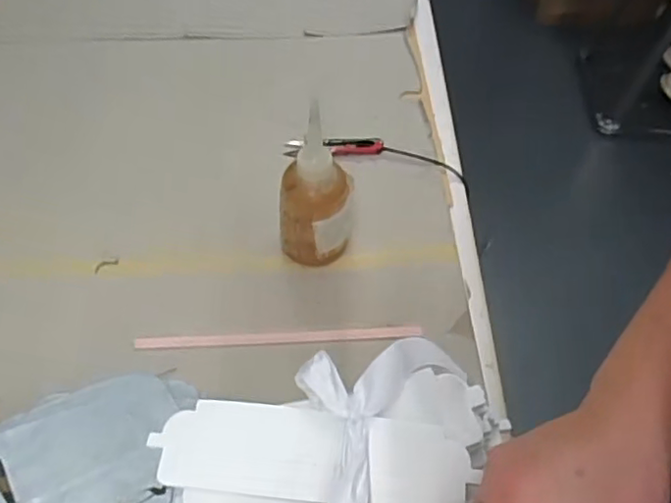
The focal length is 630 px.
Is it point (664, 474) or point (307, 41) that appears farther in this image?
point (307, 41)

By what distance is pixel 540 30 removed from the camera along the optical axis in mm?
2079

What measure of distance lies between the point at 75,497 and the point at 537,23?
2152mm

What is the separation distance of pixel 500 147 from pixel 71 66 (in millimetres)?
1388

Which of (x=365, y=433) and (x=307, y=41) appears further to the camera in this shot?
(x=307, y=41)

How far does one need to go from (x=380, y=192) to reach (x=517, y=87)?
1.492 meters

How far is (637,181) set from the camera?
1787 mm

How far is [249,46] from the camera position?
77.5 centimetres

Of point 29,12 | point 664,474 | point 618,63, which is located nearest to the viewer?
point 664,474

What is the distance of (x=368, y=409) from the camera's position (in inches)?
14.64

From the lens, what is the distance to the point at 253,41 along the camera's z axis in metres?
0.777

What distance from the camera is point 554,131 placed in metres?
1.886

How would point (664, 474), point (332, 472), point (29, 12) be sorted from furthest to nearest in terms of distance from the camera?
point (29, 12) → point (332, 472) → point (664, 474)

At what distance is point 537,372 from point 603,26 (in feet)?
3.749

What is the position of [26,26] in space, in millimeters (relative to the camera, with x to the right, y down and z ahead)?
(-356, -260, 745)

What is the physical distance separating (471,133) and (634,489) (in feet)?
5.546

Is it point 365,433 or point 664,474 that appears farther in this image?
point 365,433

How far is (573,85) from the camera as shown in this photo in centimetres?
195.8

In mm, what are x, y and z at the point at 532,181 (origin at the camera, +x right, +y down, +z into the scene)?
(580, -203, 1822)

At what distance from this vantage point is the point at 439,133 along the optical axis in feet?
2.266

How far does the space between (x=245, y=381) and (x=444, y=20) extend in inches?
72.46

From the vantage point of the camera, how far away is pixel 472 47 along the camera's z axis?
2.017 metres

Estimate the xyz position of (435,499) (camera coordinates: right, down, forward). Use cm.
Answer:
(5.7, 14.1, 34.8)
